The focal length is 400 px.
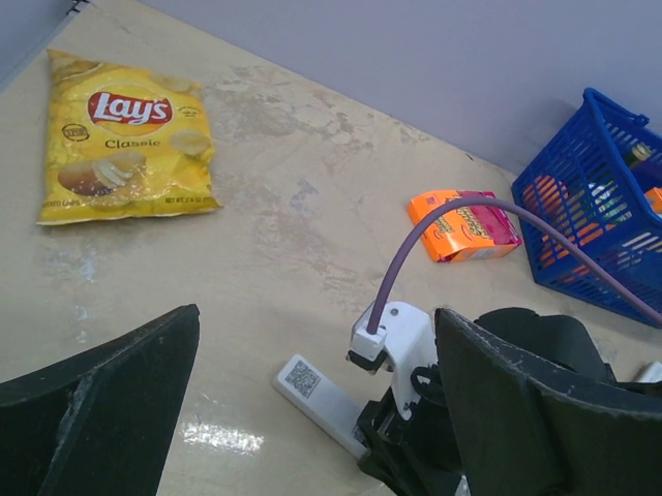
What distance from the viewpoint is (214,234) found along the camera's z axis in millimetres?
450

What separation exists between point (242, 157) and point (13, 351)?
12.59 inches

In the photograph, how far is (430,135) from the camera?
75.7cm

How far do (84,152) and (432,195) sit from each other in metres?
0.443

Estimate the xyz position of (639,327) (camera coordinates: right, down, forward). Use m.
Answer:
(0.550, 0.138, 0.726)

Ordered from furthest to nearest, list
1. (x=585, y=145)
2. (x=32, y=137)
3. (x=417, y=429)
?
(x=585, y=145)
(x=32, y=137)
(x=417, y=429)

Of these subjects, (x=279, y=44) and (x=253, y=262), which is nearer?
(x=253, y=262)

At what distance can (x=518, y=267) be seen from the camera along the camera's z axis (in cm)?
66.2

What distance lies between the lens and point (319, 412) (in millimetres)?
373

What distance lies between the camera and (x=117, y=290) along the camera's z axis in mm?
374

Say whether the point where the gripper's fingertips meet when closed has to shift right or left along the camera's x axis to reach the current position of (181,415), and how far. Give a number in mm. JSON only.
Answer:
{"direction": "left", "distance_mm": 126}

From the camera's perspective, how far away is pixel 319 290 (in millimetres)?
470

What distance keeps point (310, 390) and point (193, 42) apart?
0.536 m

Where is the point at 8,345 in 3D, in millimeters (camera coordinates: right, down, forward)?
(-261, 75, 317)

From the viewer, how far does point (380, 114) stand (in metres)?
0.721

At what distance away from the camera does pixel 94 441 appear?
0.083 meters

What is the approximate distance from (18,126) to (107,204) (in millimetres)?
144

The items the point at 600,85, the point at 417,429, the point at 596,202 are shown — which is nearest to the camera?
the point at 417,429

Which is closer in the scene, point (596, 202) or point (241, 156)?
point (241, 156)

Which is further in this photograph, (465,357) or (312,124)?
(312,124)

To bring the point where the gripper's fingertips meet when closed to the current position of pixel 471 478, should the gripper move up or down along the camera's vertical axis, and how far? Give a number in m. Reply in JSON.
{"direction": "down", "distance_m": 0.038}

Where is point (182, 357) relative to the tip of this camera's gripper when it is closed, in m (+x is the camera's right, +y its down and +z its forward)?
(-0.043, 0.010, -0.017)

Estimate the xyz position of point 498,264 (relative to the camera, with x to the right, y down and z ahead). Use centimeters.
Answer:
(25.6, 2.0, 64.2)

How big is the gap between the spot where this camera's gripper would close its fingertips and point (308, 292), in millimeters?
316

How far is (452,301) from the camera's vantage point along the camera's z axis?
0.555m

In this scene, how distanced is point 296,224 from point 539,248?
41.9 cm

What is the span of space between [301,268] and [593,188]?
1.472ft
